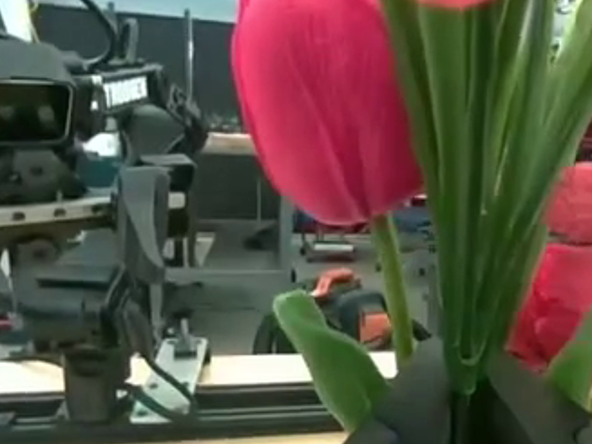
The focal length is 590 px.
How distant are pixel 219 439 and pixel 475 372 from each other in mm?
509

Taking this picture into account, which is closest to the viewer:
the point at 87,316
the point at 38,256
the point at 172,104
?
the point at 38,256

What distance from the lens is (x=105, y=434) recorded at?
54.7 cm

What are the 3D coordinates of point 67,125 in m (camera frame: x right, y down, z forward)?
(-0.128, -0.054, 0.370)

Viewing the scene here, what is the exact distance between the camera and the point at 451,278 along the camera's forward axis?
0.280 ft

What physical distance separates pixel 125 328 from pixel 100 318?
0.026 metres

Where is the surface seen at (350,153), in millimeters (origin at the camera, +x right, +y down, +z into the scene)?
(9, -10, 90)

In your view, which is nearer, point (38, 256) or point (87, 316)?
point (38, 256)

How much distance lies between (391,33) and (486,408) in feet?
0.180

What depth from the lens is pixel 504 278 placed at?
0.276 ft

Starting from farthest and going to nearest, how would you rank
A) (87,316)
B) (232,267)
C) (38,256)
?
(232,267)
(87,316)
(38,256)

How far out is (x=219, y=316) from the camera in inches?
122.59

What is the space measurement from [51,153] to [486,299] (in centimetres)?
32.8

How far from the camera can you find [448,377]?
84 millimetres

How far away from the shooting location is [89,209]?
374mm

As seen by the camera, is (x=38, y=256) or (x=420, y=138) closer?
(x=420, y=138)

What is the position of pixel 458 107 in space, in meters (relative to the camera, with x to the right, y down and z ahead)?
(0.023, -0.016, 0.079)

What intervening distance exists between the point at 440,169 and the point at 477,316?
23 mm

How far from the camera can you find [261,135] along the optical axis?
9.6cm

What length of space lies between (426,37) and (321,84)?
18 millimetres

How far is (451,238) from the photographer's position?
3.31 inches

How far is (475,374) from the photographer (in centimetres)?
8.4
